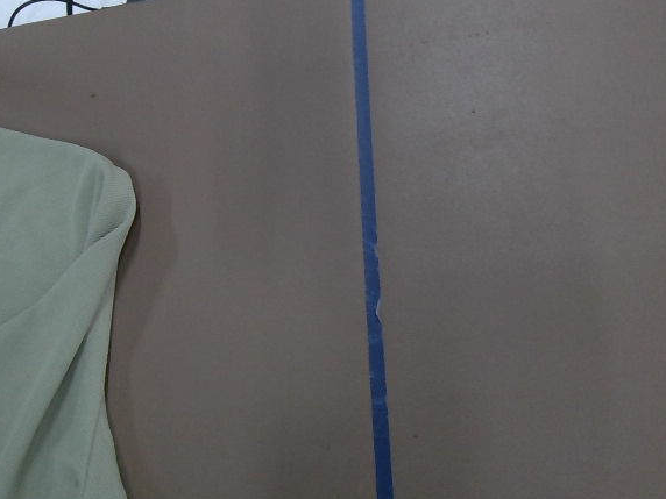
Prompt: What is the distance between the spot at pixel (157,442) and the spot at pixel (529,190), measured point to point? In m, please.
Response: 0.296

Prompt: How much deeper does the spot at pixel (254,56) sit in the image than the spot at pixel (529,190)? In m, please.
Response: 0.062

Prompt: depth from camera for the spot at pixel (306,401)
In m, please.
Response: 0.349

Prompt: What distance separates the spot at pixel (589,230) from the spot at pixel (574,21)? In m, please.
Response: 0.150

